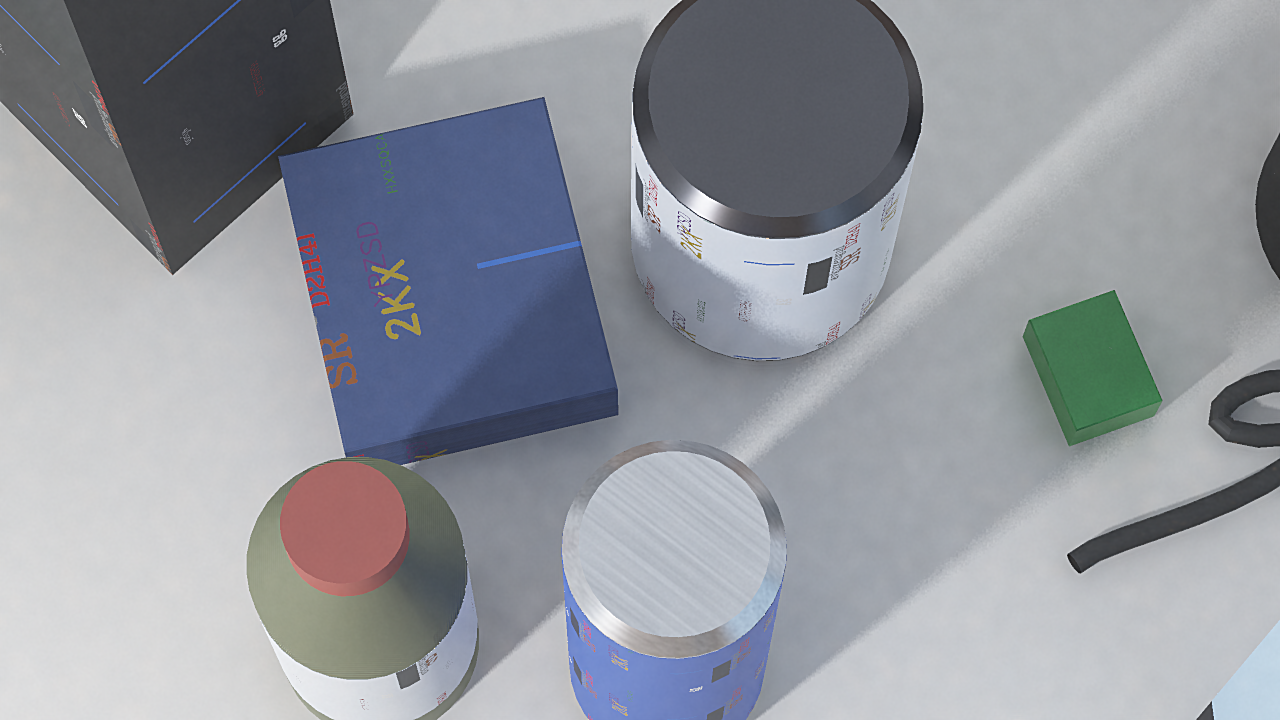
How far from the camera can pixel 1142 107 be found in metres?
0.947

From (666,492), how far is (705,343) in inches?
5.82

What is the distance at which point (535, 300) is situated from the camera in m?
0.901

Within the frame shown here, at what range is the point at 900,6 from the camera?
0.956m

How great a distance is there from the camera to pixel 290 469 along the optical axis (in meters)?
0.912

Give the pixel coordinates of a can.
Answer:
(770, 169)

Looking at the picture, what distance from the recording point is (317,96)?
2.990 feet

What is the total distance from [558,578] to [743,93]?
0.156 metres

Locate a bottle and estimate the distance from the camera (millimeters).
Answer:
(365,591), 784 millimeters

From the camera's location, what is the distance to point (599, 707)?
0.853 meters

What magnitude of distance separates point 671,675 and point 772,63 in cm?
16.0

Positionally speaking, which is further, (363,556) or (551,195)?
(551,195)

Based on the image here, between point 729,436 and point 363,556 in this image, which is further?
point 729,436

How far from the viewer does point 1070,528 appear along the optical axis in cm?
90.8

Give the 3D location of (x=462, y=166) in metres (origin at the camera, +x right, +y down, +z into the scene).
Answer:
(-0.049, -0.054, 0.913)

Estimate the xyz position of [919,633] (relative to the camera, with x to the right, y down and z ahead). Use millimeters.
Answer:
(77, 75, 899)

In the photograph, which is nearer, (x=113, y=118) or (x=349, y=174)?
(x=113, y=118)

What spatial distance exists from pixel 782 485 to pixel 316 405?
0.132 metres

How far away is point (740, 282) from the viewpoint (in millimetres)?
856
